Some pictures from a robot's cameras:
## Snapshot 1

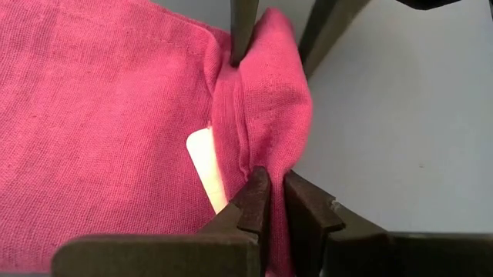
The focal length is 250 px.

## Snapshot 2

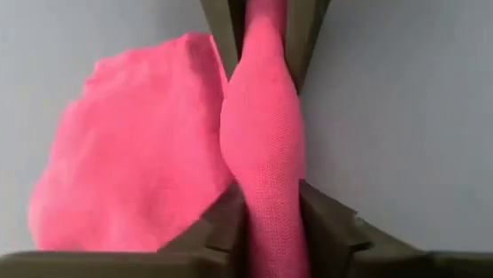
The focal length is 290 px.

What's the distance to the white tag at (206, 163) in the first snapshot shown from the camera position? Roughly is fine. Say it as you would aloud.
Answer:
twelve centimetres
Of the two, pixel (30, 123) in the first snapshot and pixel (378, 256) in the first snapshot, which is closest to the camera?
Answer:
pixel (378, 256) in the first snapshot
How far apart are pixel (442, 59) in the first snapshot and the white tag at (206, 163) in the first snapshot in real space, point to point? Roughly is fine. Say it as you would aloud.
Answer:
seventeen centimetres
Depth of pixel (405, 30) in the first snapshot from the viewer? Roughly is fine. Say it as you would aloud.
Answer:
sixteen centimetres
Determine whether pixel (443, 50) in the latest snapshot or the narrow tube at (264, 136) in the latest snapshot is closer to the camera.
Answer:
the narrow tube at (264, 136) in the latest snapshot
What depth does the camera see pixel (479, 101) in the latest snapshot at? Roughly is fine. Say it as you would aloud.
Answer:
eleven centimetres
